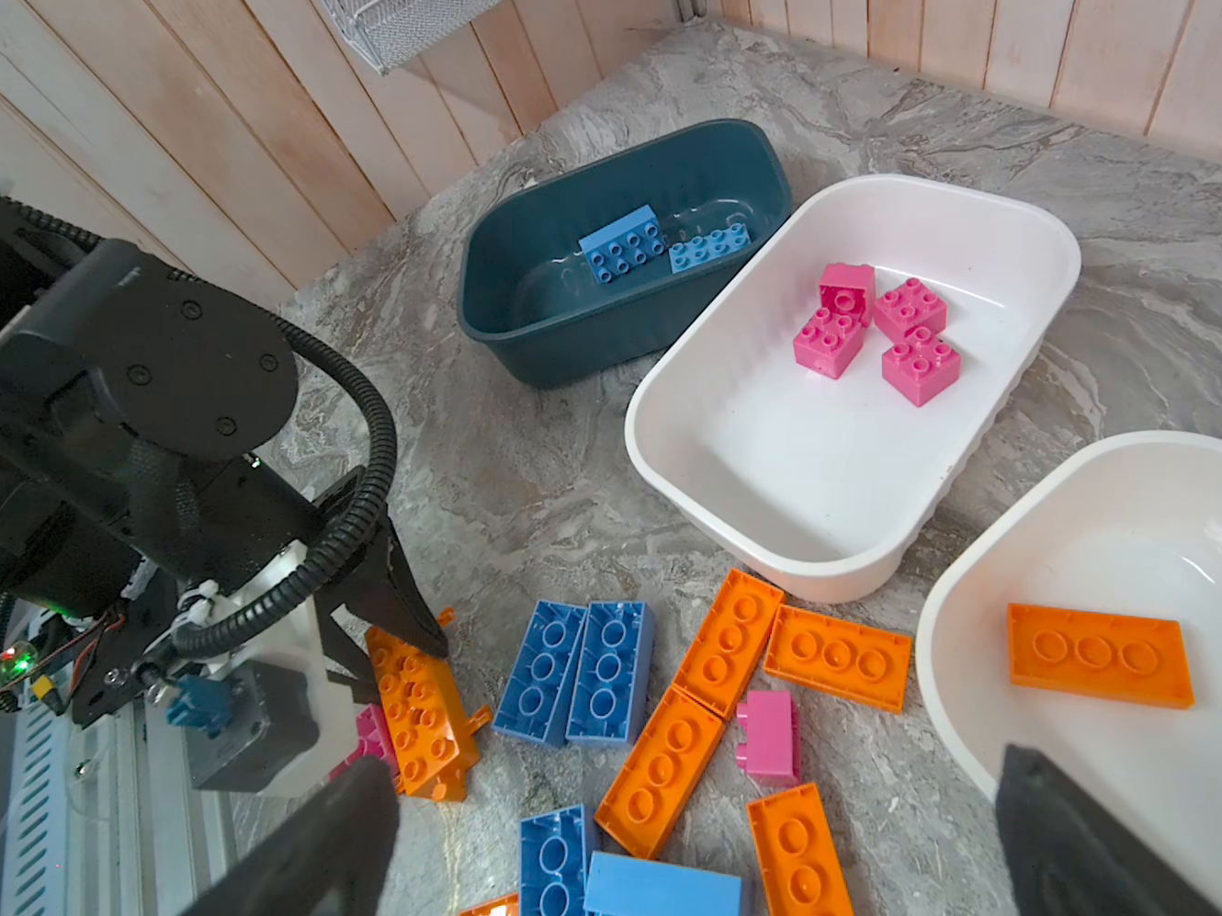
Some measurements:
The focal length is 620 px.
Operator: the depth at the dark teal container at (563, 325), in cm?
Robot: 40.3 centimeters.
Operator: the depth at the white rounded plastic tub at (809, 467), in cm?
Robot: 36.2 centimeters.
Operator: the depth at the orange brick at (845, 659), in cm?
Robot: 29.1 centimeters.
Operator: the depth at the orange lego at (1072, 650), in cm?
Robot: 26.3 centimeters.
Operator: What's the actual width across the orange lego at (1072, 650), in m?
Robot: 0.034 meters.
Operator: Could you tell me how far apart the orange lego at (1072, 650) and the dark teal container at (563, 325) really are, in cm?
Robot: 32.2 centimeters.
